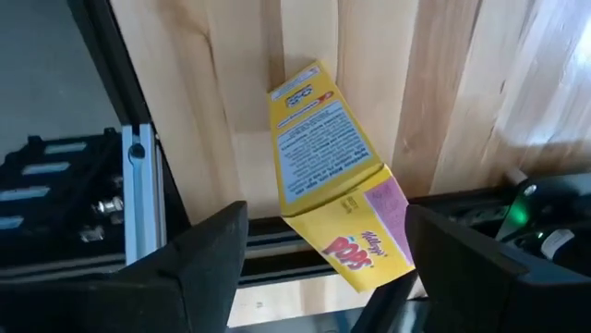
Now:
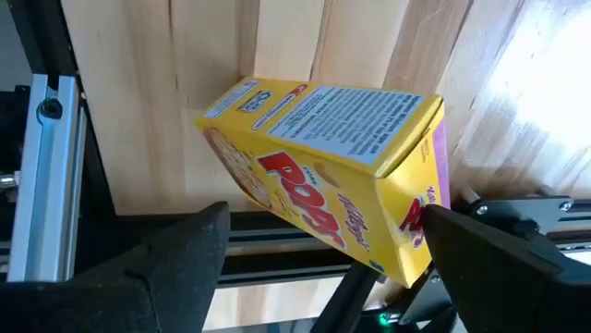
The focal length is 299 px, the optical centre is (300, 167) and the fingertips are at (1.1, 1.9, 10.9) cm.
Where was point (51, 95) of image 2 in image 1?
[135, 141]
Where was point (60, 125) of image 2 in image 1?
[144, 162]
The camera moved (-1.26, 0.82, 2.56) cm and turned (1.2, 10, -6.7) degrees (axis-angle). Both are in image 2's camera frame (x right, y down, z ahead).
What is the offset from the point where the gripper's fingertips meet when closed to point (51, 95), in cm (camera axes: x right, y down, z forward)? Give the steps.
Match in image 1: (135, 141)
Lens distortion: small
Without the rotation = (135, 141) rotated by (-1.2, -10, 6.7) degrees = (64, 120)
Shift in y = 120 − 95 = 25 px
Pixels from centre = 120 − 167 = -47 px
Depth = (focal length × move down − pixels from centre × move ahead) / shift = (299 × 0.82 − (-47) × 2.56) / 25 = (245.18 − (-120.32)) / 25 = 365.5 / 25 = 14.6 cm
Right of the camera = (x − centre x) × depth / focal length = (51 − 300) × 14.6 / 299 = -12.2 cm
Down from the camera = (y − centre y) × depth / focal length = (95 − 167) × 14.6 / 299 = -3.5 cm
Offset = (right, down, depth) − fingertips = (-12.2, -3.5, 14.6) − (1.1, 1.9, 10.9) = (-13.3, -5.4, 3.7) cm
Between the fingers? no
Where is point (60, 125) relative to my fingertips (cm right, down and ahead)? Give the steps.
Match in image 1: (144, 162)
Lens distortion: small
Without the rotation = (144, 162) rotated by (-1.2, -10, 6.7) degrees = (72, 144)
Shift in y = 144 − 125 = 19 px
Pixels from centre = 144 − 167 = -23 px
Depth = (focal length × move down − pixels from centre × move ahead) / shift = (299 × 0.82 − (-23) × 2.56) / 19 = (245.18 − (-58.88)) / 19 = 304.06 / 19 = 16.0 cm
Right of the camera ≈ -13.0 cm
Down from the camera ≈ -2.3 cm
Offset = (right, down, depth) − fingertips = (-13.0, -2.3, 16.0) − (1.1, 1.9, 10.9) = (-14.1, -4.2, 5.1) cm
Between the fingers? no
